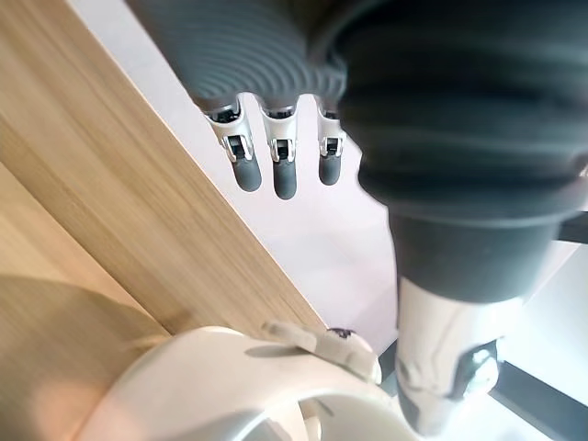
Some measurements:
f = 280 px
How far is the cream slipper seen at column 231, row 377 from where the picture was taken in centimetres? A rough figure will do. Spell it out.
Eight centimetres.

Camera distance of point column 483, row 173 in centimetres? A rough figure will do. Spell it out.
Five centimetres.

how far apart the cream slipper seen at column 231, row 377 and point column 516, row 177
In centimetres, please. A rough figure will do. Spell it out.
Nine centimetres.

